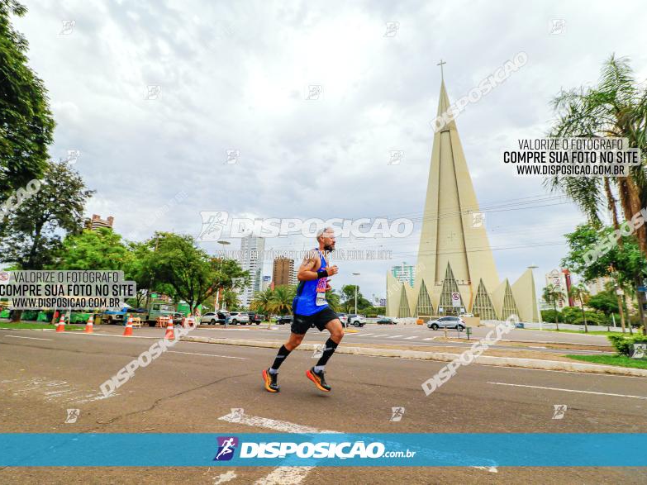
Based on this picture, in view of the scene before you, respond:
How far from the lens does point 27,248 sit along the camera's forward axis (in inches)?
907

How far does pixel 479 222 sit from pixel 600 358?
7394cm

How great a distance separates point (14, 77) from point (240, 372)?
46.4 feet

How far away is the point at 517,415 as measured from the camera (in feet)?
13.3

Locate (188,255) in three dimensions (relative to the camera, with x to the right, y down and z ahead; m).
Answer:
(-13.97, 1.36, 33.39)

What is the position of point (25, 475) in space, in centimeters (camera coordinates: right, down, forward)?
(-204, 159, 217)

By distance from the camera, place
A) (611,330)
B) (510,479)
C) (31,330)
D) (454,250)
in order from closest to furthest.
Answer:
(510,479) < (31,330) < (611,330) < (454,250)

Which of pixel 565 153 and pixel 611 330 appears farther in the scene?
pixel 611 330

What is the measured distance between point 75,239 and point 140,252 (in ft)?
28.6

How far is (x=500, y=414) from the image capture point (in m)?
4.05

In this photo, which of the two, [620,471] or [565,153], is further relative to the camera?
[565,153]

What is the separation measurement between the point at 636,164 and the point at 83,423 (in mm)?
15244

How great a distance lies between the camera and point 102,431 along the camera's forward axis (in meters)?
3.00

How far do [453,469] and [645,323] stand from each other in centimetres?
2154

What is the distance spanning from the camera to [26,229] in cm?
2286

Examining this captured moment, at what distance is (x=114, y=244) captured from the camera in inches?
1338

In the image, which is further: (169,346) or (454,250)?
(454,250)

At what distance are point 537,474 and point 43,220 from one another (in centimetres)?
3103

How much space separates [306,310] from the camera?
4538 mm

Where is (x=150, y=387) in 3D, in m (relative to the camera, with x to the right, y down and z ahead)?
(-2.57, 2.15, 4.79)

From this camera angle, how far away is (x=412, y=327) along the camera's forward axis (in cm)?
4894

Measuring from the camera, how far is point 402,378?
6.19 m

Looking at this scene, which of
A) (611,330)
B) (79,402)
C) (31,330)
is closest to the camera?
(79,402)
